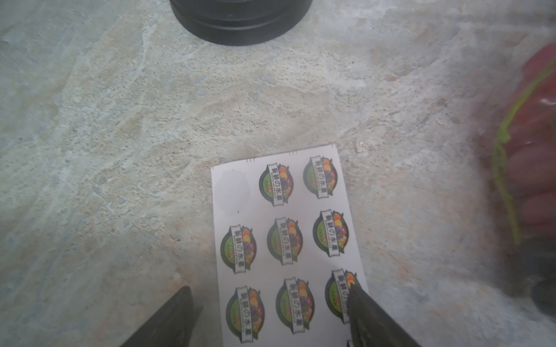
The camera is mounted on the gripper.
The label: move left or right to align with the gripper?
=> left
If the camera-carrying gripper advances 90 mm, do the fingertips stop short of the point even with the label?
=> Nope
